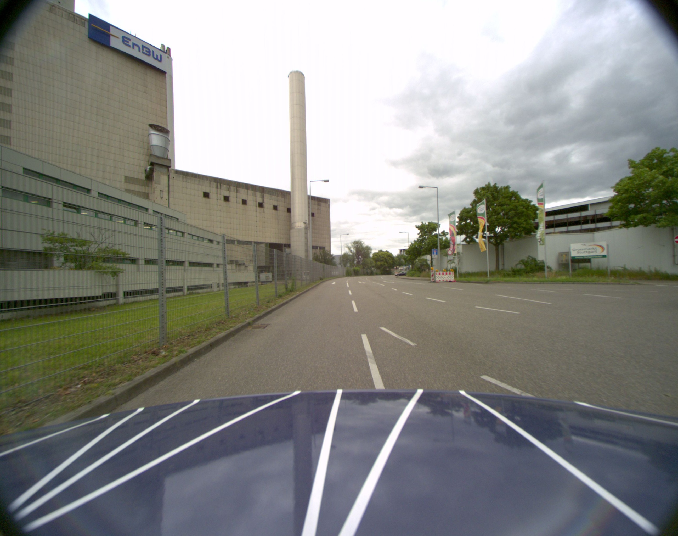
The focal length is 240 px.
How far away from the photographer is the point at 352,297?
45.4 feet

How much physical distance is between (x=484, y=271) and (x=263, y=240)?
60863 mm

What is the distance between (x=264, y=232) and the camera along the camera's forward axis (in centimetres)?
7301

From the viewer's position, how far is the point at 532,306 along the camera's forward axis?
8867 mm

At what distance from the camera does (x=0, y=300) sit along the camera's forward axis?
1202 cm

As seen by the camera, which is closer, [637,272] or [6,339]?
[6,339]

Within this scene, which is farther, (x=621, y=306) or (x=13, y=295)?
(x=13, y=295)

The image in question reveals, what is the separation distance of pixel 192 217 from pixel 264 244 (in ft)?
60.9

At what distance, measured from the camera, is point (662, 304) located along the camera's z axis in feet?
27.9

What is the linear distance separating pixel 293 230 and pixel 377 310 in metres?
67.8

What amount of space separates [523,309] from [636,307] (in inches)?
140

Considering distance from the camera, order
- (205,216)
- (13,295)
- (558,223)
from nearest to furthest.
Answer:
(13,295)
(205,216)
(558,223)

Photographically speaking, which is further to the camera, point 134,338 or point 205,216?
point 205,216

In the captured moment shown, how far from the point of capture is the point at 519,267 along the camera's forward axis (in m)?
27.8

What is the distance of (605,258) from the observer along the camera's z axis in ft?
74.3

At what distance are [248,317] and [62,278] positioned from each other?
14.0 m

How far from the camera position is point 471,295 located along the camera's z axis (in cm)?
1226

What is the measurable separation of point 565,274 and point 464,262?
11.0 metres

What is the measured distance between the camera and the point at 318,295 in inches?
623

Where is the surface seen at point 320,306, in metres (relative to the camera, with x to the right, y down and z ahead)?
(-0.89, 1.64, 10.87)

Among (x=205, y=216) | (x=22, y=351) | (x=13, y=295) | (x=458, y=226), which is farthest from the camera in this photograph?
(x=205, y=216)

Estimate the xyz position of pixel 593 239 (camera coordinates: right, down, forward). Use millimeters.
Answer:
(25310, -3069, 23786)

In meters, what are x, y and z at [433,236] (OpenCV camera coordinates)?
(15.67, -5.64, 39.86)
